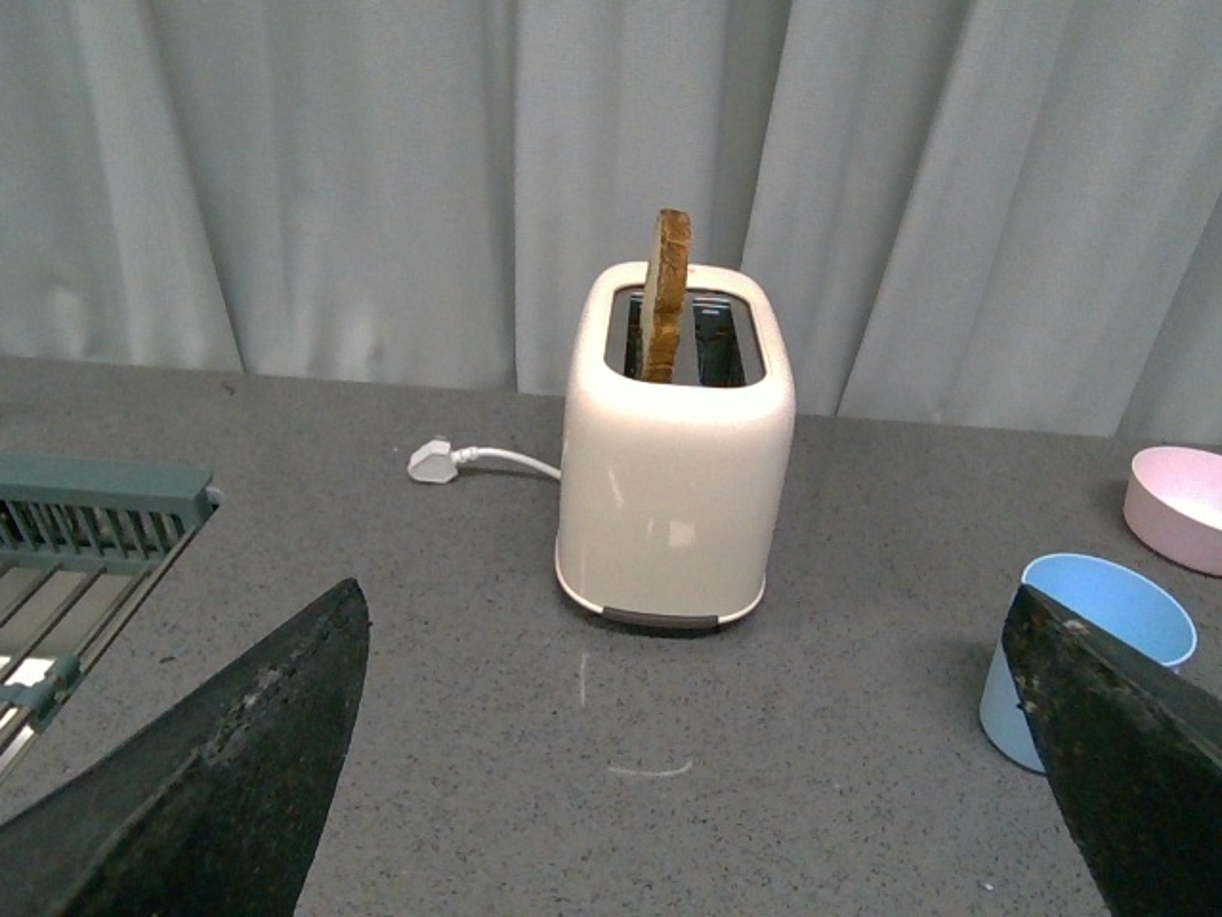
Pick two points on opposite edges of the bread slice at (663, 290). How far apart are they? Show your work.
Actual size ≈ 9.6 cm
Edges: (653, 381), (673, 211)
Size in pixels = √((673 - 653)² + (381 - 211)²) = 171 px
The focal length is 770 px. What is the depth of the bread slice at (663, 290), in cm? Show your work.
Distance = focal length · actual size / size in pixels = 770 · 9.6 / 171 = 43.2 cm
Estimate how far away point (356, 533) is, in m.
0.550
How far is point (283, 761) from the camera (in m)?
0.078
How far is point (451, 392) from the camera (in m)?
0.732
